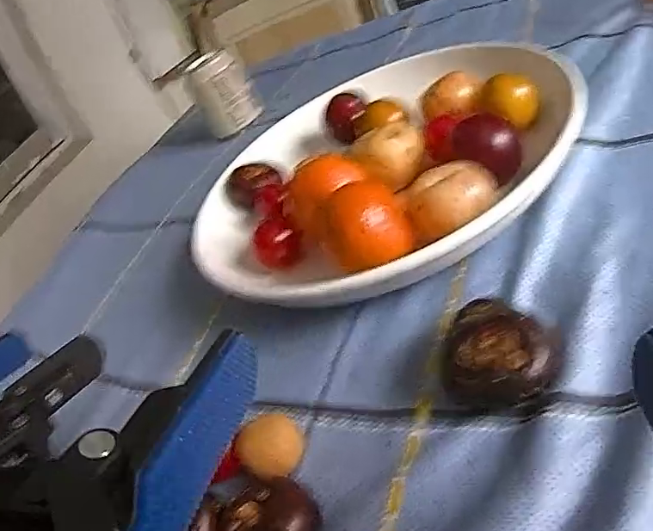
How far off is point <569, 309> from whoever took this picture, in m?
0.201 meters or so.
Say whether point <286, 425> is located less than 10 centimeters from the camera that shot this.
No
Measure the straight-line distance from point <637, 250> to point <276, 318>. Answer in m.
0.192 meters or so.
